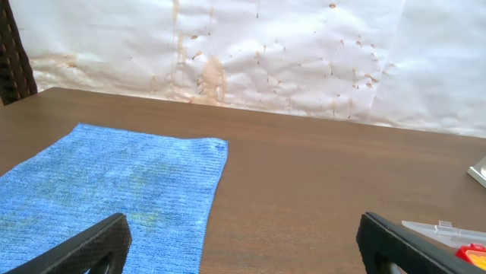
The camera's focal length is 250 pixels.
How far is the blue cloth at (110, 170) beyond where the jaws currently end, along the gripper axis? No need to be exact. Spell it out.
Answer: twenty-three centimetres
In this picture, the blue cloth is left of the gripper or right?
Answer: left
